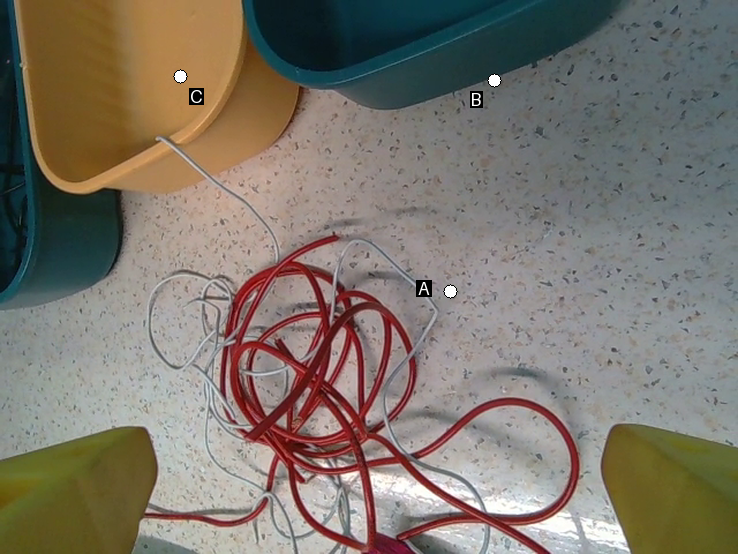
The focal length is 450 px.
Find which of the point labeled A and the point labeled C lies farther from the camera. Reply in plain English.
The point labeled C lies farther out.
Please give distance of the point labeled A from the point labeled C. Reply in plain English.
Roughly 23.1 cm.
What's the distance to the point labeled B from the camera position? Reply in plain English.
I'd say 21.0 cm.
